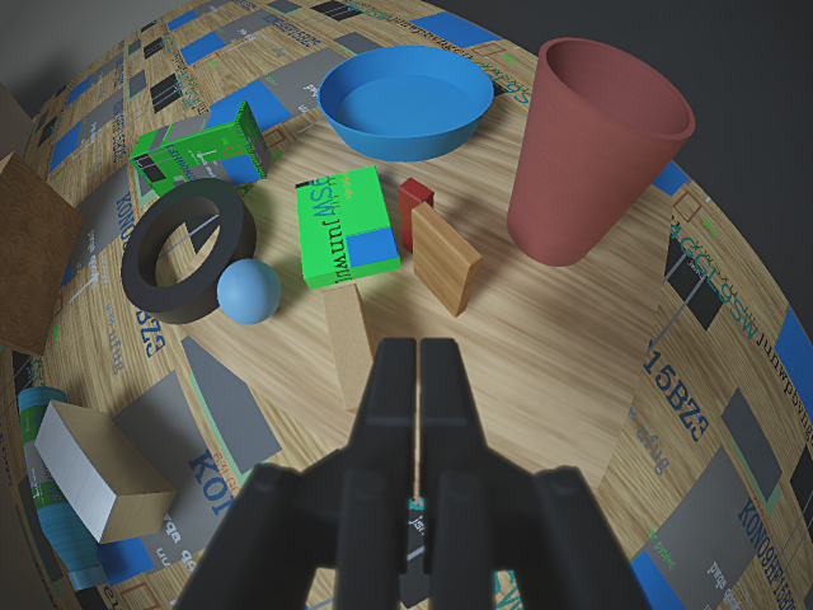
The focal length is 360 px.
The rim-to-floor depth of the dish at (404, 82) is 29 mm.
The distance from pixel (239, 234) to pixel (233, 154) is 71 mm.
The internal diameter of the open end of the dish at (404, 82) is 140 mm.
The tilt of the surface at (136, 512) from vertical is 0 deg.
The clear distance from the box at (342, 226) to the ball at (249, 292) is 15 mm.
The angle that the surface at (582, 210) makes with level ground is 86 deg.
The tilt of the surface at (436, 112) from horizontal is 0 deg.
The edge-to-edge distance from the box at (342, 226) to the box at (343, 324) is 22 mm.
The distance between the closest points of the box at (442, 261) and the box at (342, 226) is 9 mm.
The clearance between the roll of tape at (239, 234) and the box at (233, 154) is 6 mm.
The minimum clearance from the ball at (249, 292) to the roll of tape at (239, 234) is 5 mm.
